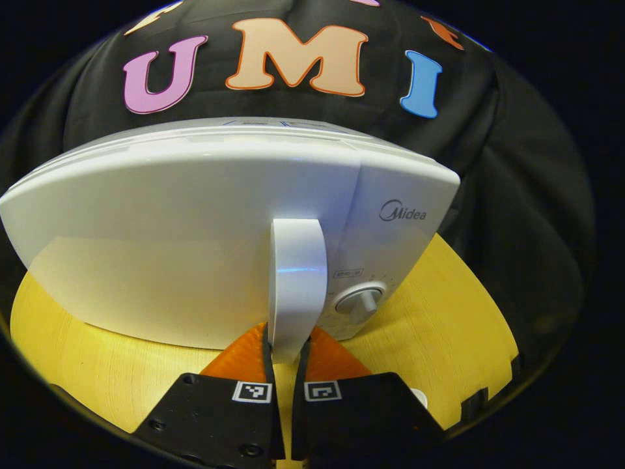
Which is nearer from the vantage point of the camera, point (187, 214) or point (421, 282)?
point (187, 214)

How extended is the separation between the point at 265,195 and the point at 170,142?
4.7cm

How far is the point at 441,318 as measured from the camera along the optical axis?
0.275 metres

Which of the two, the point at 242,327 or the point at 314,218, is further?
the point at 242,327

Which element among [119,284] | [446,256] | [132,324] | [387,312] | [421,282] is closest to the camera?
[119,284]

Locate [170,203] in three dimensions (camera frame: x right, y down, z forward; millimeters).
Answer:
(-56, -15, 68)

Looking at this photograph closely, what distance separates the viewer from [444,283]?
0.347 metres

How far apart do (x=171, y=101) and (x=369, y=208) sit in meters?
0.608

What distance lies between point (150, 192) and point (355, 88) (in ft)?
1.793

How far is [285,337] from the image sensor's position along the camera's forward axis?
9.0 centimetres

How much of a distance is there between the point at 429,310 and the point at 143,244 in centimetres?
37.9

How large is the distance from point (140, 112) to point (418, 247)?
0.719 meters

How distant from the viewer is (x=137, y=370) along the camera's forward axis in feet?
0.395

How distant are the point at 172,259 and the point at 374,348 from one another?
0.867 feet

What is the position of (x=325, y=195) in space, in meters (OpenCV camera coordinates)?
(0.005, -0.017, 0.080)

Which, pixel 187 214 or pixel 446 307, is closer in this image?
pixel 187 214

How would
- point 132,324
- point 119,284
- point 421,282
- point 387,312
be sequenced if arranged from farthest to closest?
point 421,282 → point 387,312 → point 132,324 → point 119,284

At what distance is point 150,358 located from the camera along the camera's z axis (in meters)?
0.142

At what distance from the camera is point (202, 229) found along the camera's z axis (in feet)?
0.259

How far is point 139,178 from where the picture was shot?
0.057 meters

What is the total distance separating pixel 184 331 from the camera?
13.9 centimetres

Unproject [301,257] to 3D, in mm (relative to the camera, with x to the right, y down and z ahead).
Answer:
(-4, 9, 74)

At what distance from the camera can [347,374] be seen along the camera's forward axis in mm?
76
